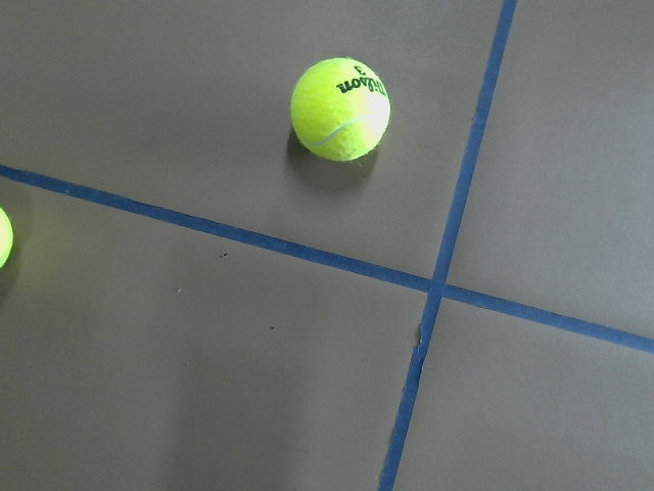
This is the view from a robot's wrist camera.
Let me know the depth of the spot at [222, 300].
(A) 35 cm (B) 10 cm (C) 19 cm
A
Estimate the camera's range to the spot at [218, 129].
(A) 74 cm (B) 36 cm
B
What distance separates the spot at [99, 398] from the camera?
(A) 19 cm (B) 10 cm (C) 35 cm
C
What distance separates the spot at [274, 185] from the camera?
(A) 36 cm (B) 25 cm (C) 18 cm
A
What depth does the camera see the spot at [624, 142] at?
(A) 36 cm (B) 20 cm (C) 11 cm
A
So how far away from us is the spot at [161, 415] in this picture?
(A) 35 cm (B) 20 cm
A
depth of the spot at [589, 147]
(A) 36 cm (B) 67 cm (C) 126 cm (D) 236 cm
A
